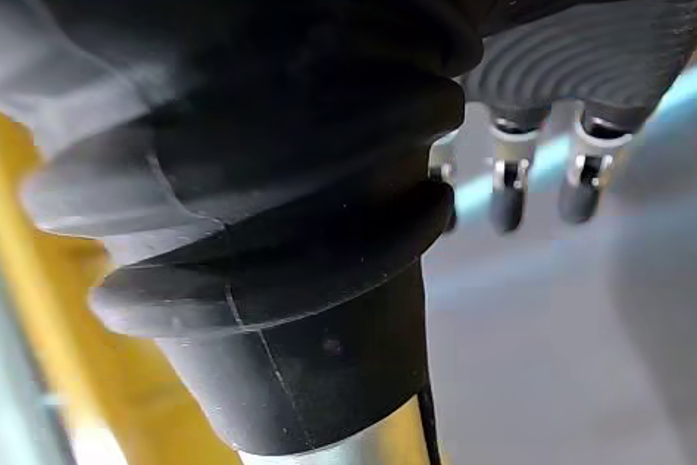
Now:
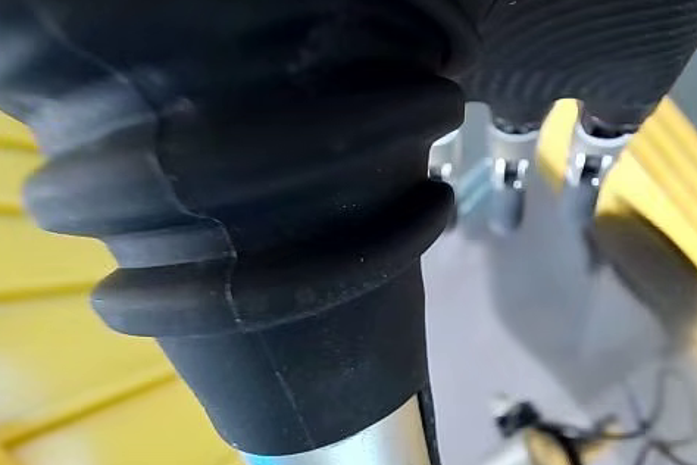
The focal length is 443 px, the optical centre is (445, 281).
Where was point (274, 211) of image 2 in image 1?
on the gripper
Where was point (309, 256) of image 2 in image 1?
on the gripper
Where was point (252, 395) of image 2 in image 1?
on the gripper
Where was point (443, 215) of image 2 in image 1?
on the gripper
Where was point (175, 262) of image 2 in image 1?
on the gripper
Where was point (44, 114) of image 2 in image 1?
on the gripper
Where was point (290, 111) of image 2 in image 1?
on the gripper
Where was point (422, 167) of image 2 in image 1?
on the gripper
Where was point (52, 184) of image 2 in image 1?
on the gripper
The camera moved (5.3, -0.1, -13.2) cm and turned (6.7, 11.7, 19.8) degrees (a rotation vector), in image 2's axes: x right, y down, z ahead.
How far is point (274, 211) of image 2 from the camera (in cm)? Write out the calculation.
Match in image 1: it moves with the camera, so can't triangulate
Estimated depth ≈ 5.9 cm
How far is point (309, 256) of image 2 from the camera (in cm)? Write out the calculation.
Match in image 1: it moves with the camera, so can't triangulate
Estimated depth ≈ 6.4 cm
